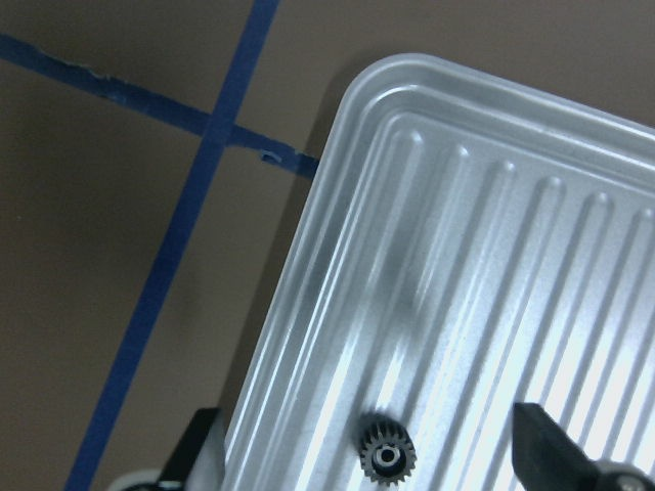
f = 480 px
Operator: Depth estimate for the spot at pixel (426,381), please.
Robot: The camera is 19 cm from the spot at pixel (426,381).
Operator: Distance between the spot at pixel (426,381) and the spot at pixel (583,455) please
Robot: Approximately 8 cm.
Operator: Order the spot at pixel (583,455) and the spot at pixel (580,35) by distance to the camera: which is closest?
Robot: The spot at pixel (583,455) is closest.
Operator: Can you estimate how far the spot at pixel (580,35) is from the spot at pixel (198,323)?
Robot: Close to 19 cm.
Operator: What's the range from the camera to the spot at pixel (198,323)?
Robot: The spot at pixel (198,323) sits about 20 cm away.
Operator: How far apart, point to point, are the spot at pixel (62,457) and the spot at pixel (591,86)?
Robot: Straight line: 27 cm.
